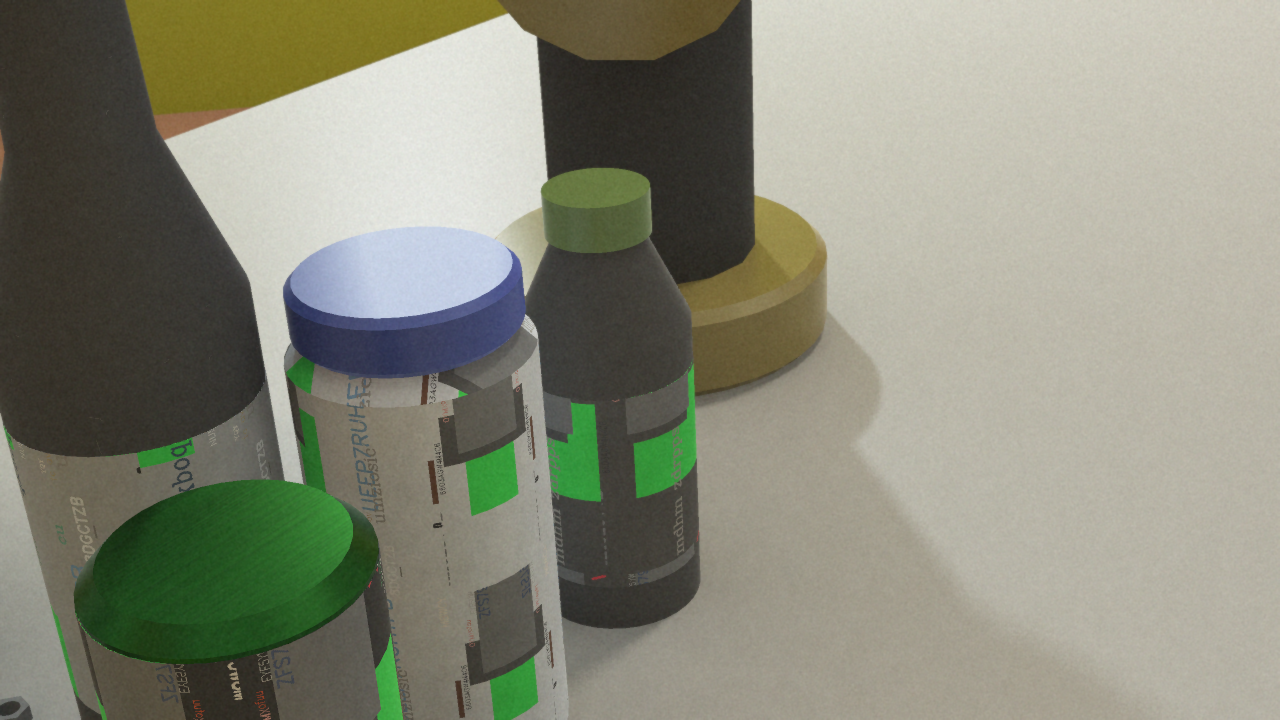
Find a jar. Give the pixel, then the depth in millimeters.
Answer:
(437, 458), 365 millimeters

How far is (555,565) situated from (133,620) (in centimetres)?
15.8

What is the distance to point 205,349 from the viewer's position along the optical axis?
35.2cm

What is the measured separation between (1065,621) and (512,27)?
0.69 meters

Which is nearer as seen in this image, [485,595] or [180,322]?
[180,322]

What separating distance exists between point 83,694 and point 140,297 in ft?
0.36

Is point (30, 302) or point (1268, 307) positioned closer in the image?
point (30, 302)

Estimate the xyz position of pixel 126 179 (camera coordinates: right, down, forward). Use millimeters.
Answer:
(-109, -38, 340)

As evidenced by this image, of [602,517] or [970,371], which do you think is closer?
[602,517]

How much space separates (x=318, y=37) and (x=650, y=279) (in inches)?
104.03

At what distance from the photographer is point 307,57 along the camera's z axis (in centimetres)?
296.5

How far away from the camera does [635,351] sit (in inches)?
17.17

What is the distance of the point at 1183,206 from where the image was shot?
2.429 feet

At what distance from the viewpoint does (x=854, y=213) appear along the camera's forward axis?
2.463 feet

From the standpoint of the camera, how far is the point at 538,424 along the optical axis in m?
0.39

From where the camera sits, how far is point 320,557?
0.28 meters

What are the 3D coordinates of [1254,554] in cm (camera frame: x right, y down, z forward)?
(19.0, 6.0, 49.5)

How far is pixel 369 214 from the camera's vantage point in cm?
77.7
